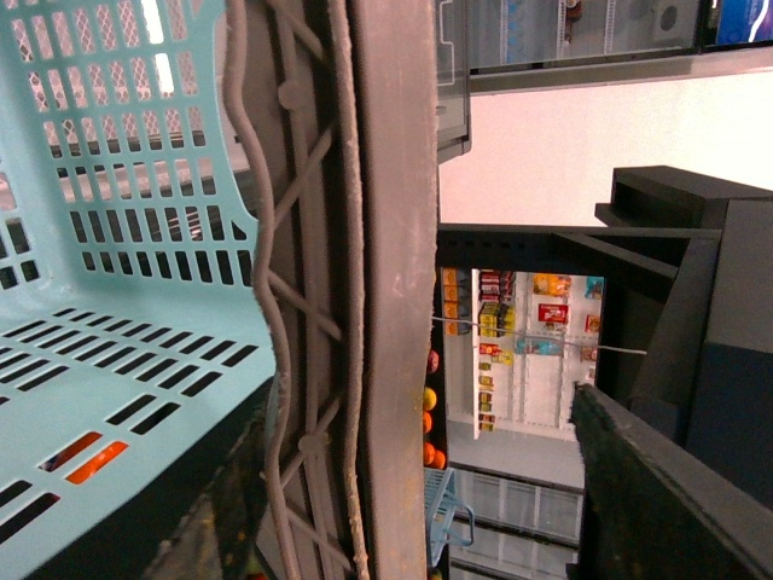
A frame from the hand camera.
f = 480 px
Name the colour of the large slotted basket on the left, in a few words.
Pale turquoise
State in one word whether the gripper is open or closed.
Open
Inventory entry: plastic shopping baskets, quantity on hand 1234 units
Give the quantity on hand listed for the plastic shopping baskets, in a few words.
1234 units
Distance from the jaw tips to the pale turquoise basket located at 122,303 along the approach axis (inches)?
8 inches or so.
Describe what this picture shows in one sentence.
A tilted close-up view shows a slotted plastic basket beside a thick grey-brown beam, with shelves of colourful packaged goods and some round red and orange items in the background.
